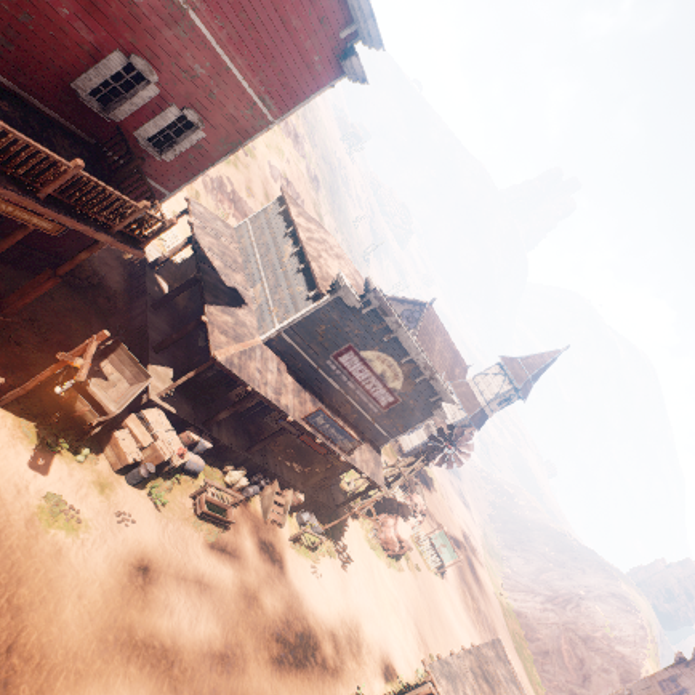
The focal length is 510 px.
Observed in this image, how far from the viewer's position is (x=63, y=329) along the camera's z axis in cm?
1742

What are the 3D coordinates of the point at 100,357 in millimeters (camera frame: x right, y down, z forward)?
(-7352, 404, 16459)

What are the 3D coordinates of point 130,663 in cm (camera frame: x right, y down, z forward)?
(-506, 750, 1220)

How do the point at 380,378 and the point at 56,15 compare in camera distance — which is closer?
the point at 56,15

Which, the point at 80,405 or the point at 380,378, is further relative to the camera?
the point at 380,378

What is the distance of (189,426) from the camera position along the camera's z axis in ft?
60.7

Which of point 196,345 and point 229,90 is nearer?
point 229,90

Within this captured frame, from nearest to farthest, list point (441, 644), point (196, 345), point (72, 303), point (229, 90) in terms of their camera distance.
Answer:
1. point (229, 90)
2. point (72, 303)
3. point (196, 345)
4. point (441, 644)

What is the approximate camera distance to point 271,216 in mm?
24094

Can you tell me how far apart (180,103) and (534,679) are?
5687cm

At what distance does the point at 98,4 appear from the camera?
11613mm

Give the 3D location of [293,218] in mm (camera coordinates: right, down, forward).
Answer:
(-2137, -5365, 22638)

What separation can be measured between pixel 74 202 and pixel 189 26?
16.4 ft

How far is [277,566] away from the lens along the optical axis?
19972mm

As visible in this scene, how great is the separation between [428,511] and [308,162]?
45991 mm

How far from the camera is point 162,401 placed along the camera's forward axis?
704 inches

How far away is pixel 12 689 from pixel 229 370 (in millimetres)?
9421

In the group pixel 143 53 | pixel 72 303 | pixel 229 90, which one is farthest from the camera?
pixel 72 303

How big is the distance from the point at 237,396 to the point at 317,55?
10.9 metres

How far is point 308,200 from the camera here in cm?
6303

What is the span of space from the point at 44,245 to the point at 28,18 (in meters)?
7.13

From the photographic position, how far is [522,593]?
5971 cm

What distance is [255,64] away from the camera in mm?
14535
